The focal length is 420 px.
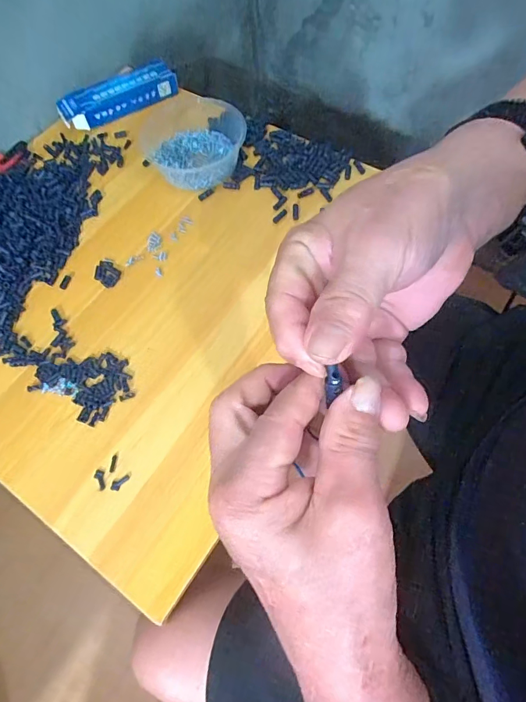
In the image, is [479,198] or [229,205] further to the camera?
[229,205]

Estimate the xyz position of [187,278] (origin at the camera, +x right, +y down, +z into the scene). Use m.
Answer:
(-0.094, -0.090, 0.525)

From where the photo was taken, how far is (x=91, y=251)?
0.548m

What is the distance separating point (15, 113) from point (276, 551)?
29.25 inches

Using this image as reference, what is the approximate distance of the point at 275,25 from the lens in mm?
844

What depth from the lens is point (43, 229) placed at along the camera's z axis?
21.66 inches

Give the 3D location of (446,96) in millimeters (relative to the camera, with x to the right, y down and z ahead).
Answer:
(353, -490, 813)

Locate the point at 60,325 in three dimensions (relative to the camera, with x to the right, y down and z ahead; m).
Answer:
(-0.243, -0.030, 0.508)

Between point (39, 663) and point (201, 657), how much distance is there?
2.144 ft

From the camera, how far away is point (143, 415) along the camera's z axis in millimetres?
457

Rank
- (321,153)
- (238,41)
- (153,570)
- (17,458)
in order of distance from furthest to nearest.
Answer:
(238,41)
(321,153)
(17,458)
(153,570)

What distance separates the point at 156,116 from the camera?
645mm

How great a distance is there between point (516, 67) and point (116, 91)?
0.693 meters

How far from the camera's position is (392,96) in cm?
85.3

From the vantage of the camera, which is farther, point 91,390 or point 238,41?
point 238,41

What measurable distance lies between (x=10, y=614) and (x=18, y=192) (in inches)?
31.53

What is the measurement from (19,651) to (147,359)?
29.19 inches

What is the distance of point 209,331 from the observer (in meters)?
0.492

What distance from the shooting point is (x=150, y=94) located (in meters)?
0.640

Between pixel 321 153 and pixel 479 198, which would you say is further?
pixel 321 153

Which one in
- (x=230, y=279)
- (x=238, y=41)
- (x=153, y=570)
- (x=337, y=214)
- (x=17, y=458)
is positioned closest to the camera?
(x=337, y=214)

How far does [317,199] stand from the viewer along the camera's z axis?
1.858 ft

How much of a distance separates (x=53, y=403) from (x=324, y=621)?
40.4 centimetres
